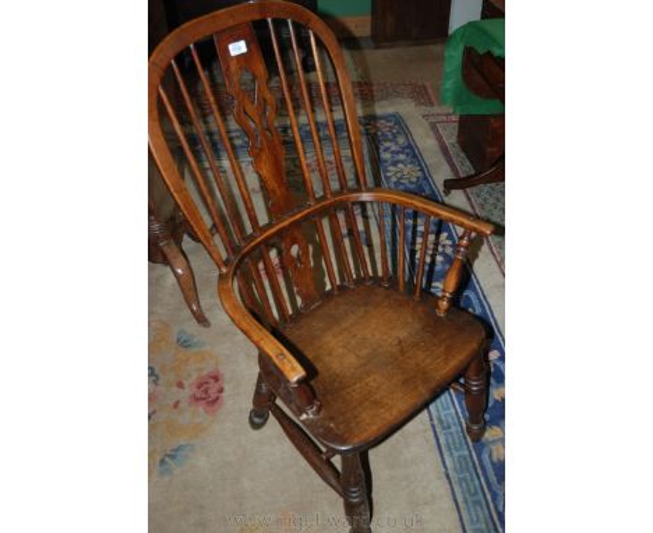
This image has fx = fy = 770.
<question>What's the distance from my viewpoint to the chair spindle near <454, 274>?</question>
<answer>1.72 metres</answer>
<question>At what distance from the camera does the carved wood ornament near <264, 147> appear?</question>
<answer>1.72 metres</answer>
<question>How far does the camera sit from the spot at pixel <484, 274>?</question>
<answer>2.55 metres</answer>
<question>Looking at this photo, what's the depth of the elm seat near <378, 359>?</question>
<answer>1.73 metres</answer>
